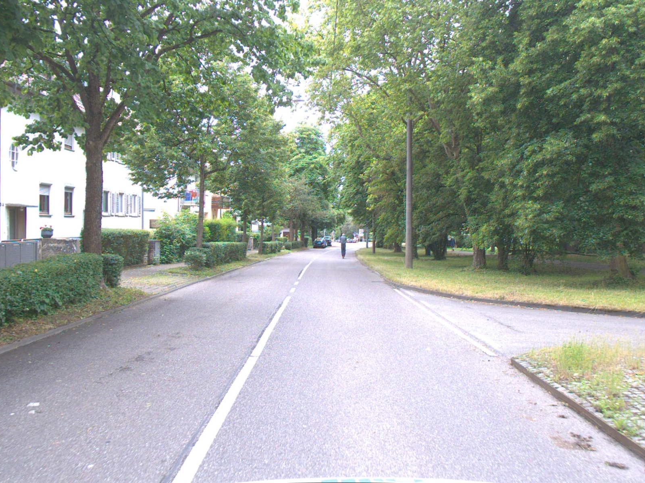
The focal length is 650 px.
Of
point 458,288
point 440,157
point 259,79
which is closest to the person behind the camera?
point 259,79

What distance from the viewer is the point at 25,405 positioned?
19.9ft

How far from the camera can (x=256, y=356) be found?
8.43 m

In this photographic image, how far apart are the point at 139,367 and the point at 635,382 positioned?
538 cm

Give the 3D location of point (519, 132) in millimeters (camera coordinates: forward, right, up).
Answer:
(19556, 5983, 3145)

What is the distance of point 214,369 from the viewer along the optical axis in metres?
7.61

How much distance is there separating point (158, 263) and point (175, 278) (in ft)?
32.4

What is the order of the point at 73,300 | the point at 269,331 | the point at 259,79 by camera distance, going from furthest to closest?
1. the point at 259,79
2. the point at 73,300
3. the point at 269,331

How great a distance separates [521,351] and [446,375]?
2.17 meters

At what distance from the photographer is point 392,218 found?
1702 inches

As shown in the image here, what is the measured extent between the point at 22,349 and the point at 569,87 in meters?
15.5

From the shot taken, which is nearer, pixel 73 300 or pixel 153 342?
pixel 153 342

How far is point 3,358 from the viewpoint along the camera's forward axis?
27.7 feet

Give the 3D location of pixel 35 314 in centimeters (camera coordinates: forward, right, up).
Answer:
(1099, -479, -116)

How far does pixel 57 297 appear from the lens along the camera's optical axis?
1138 centimetres

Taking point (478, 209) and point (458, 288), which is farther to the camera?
point (478, 209)

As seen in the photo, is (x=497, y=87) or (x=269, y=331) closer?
(x=269, y=331)

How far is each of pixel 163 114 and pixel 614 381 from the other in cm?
1314

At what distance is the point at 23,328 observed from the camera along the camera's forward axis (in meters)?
10.0

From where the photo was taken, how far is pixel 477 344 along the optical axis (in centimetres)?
953

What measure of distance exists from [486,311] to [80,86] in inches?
397

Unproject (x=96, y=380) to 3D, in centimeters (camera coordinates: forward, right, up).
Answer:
(707, -243, -143)

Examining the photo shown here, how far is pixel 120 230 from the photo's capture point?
31035mm
